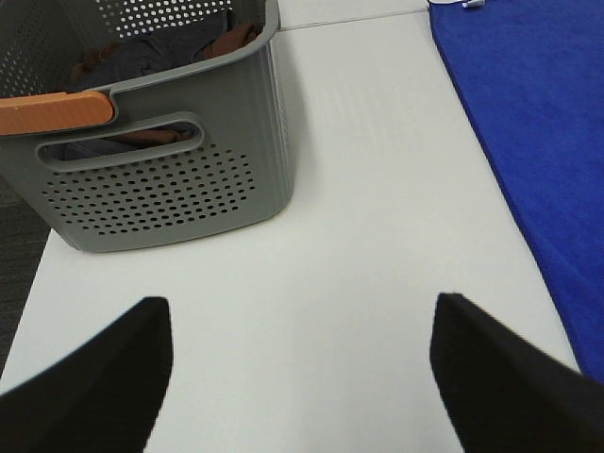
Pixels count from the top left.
<question>Left or right: which way must the jaws travel to line up with the orange handle?</question>
<answer>From the hand's current position, the orange handle is to the left.</answer>
<question>For this image, determine the depth of the orange handle.</question>
<answer>The camera is separated from the orange handle by 30.6 cm.</answer>
<question>In the camera on the hand, the orange handle is how much up or down from the gripper center line?</question>
<answer>From the hand camera's perspective, the orange handle is offset from the gripper centerline by 2.1 cm up.</answer>
